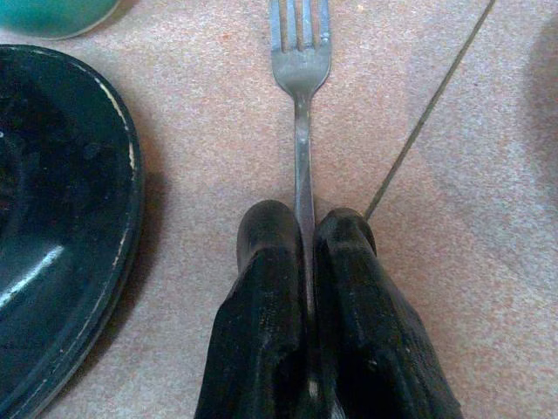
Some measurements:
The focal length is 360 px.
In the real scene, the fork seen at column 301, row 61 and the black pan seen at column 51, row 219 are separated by 4.0 in, point to point.
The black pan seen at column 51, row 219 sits 4.4 in from the camera.
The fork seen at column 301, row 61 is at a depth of 5.1 in.
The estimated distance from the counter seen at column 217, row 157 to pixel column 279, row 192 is 1.1 in.
